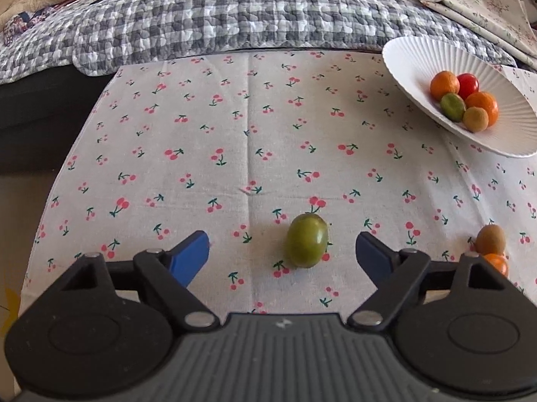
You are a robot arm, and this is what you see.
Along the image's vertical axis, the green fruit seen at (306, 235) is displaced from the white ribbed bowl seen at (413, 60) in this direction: down.
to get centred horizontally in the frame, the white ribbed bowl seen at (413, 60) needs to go left.
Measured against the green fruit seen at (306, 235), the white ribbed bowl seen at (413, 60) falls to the right in the image.
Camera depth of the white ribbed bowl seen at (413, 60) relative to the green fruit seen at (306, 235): farther.
